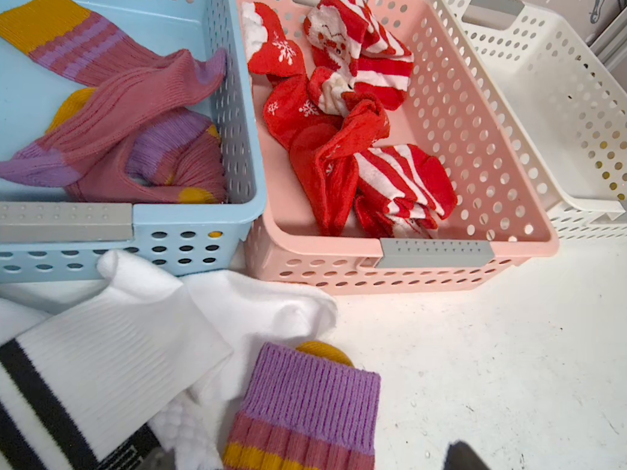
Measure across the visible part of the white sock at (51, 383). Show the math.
Actual span ≈ 6.9 cm
Opposite edges: (18, 337), (104, 458)
Span in the image = sqrt((104 - 18)^2 + (458 - 337)^2) = 148 px
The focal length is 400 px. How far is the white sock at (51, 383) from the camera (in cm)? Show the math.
Distance from the camera = focal length * actual span / span in the image = 400 * 6.9 / 148 = 18.6 cm
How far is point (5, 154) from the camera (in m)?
0.270
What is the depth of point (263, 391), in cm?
23.3
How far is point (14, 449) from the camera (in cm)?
18.1
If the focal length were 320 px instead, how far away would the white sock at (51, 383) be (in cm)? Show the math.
Distance from the camera = focal length * actual span / span in the image = 320 * 6.9 / 148 = 14.9 cm
